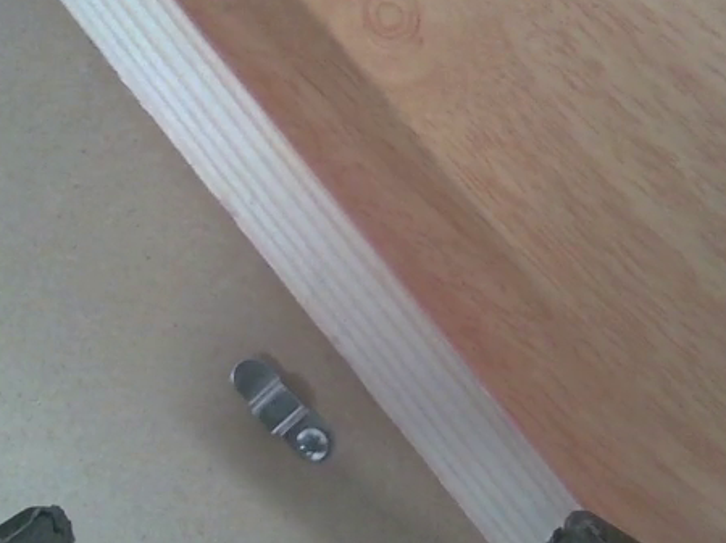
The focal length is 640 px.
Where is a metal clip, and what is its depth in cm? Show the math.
Location: (258, 384)
Opposite edges: (238, 364), (326, 456)
Apparent span = √((326 - 238)² + (456 - 364)²) = 127 px
True span ≈ 2.5 cm
Distance from the camera = focal length · true span / apparent span = 640 · 2.5 / 127 = 12.6 cm
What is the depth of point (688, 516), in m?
0.116
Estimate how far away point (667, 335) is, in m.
0.114
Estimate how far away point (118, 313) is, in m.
0.131
